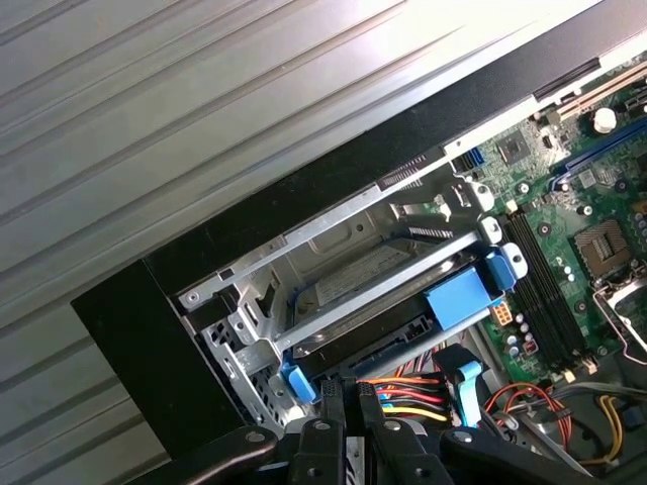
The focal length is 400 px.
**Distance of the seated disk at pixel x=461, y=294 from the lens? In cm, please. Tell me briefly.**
The camera is separated from the seated disk at pixel x=461, y=294 by 18.5 centimeters.

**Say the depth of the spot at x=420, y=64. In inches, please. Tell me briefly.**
The spot at x=420, y=64 lies at roughly 13.1 inches from the camera.

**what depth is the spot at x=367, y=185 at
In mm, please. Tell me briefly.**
The spot at x=367, y=185 is at a depth of 162 millimeters.

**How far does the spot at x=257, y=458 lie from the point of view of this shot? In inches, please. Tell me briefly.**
The camera is separated from the spot at x=257, y=458 by 3.8 inches.

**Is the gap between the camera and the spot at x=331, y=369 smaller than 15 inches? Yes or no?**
yes

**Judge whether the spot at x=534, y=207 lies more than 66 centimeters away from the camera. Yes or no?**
no

